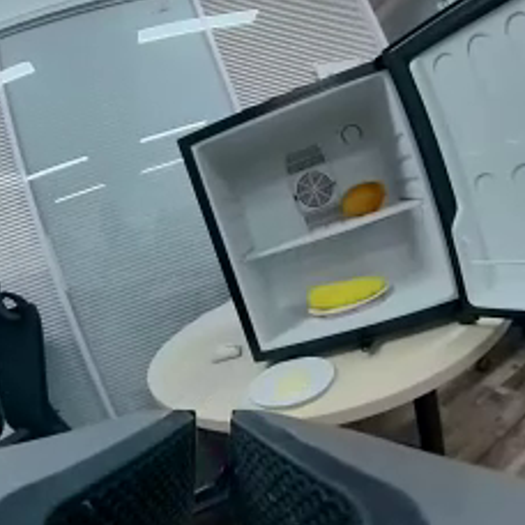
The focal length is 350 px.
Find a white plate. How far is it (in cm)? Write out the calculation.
Pixel: (291, 383)
Endpoints: (253, 400), (332, 366)
Apparent span = √((332 − 253)² + (400 − 366)²) = 86 px
Physical span ≈ 14.7 cm
Distance from the camera = focal length × physical span / apparent span = 350 × 14.7 / 86 = 59.8 cm
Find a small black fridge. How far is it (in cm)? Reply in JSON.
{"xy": [305, 256], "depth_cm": 79.4}
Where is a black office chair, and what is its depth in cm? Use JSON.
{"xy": [5, 339], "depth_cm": 125.5}
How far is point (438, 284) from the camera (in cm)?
58.6
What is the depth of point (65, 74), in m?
1.57
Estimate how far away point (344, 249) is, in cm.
77.4
